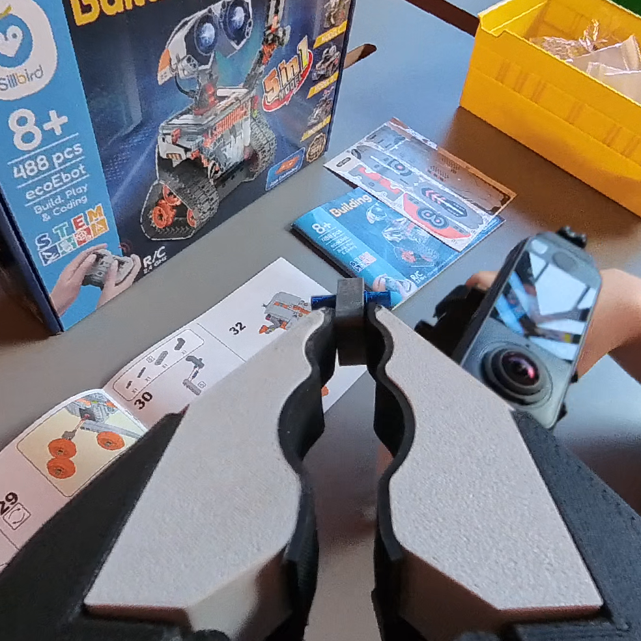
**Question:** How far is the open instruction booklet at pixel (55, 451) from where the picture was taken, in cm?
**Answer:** 32.2cm

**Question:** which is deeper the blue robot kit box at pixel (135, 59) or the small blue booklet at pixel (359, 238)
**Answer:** the small blue booklet

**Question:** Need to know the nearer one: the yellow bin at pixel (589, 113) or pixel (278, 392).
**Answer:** pixel (278, 392)

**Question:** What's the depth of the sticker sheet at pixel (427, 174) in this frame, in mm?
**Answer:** 564mm

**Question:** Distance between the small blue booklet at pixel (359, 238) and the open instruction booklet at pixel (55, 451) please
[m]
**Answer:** 0.299m

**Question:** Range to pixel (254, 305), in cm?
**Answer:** 42.9cm

